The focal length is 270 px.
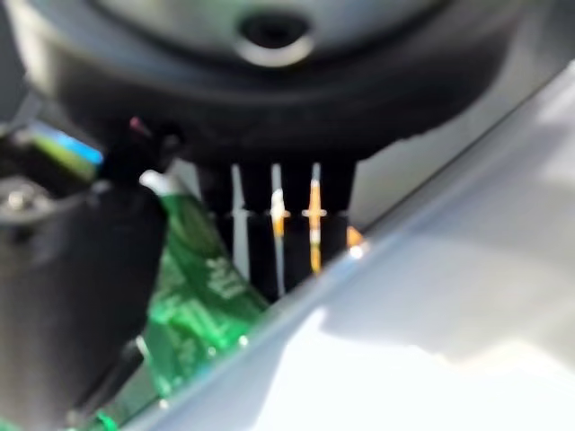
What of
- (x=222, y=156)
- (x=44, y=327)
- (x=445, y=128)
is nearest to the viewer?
(x=44, y=327)

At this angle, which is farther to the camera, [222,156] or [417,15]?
[222,156]

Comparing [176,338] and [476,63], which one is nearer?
[476,63]

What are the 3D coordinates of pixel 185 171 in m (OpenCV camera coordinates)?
(-0.089, -0.047, 0.237)

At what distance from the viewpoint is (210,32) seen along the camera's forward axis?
0.145ft

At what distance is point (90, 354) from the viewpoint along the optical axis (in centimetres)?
5.9

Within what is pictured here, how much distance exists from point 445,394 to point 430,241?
0.03 metres

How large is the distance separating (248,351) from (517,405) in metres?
0.06

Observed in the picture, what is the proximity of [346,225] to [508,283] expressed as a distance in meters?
0.06

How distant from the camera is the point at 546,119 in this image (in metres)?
0.07

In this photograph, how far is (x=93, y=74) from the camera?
0.157 ft

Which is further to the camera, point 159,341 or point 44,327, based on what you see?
point 159,341

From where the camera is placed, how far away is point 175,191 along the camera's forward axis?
0.09 metres

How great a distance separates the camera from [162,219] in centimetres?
6.0

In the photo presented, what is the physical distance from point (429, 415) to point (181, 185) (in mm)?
87

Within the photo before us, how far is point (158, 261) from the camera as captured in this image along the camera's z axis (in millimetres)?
61

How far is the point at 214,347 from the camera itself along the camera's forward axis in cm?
7.4

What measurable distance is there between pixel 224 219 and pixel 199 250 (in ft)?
0.08

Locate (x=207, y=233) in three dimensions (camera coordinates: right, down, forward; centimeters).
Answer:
(-2.5, 0.3, 8.7)

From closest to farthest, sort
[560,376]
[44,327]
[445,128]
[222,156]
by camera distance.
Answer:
[560,376]
[44,327]
[222,156]
[445,128]

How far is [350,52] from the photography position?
48 mm

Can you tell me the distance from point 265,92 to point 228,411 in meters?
0.09

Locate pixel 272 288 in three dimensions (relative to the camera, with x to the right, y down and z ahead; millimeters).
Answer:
(-5, 24, 102)
